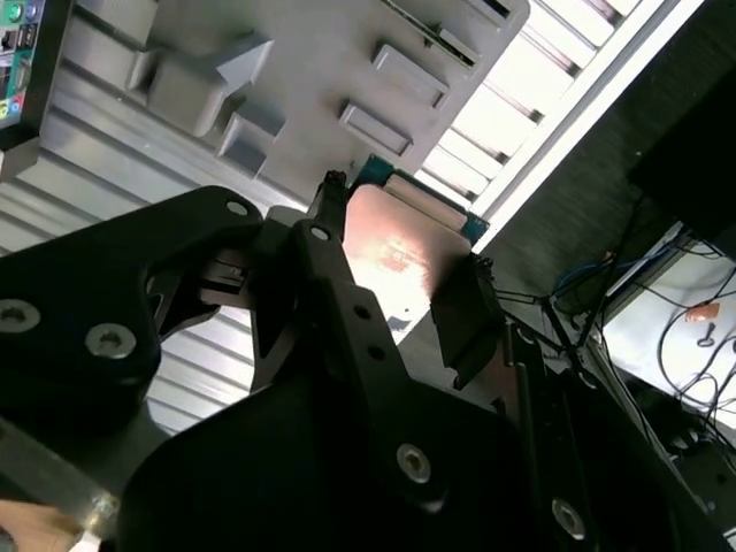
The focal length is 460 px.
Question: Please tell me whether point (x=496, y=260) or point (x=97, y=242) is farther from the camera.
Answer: point (x=496, y=260)

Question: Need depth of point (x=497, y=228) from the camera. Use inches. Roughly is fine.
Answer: 16

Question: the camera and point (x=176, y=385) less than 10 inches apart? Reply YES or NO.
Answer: NO.

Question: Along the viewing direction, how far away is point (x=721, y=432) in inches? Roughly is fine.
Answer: 65

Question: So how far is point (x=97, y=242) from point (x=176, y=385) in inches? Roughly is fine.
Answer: 19

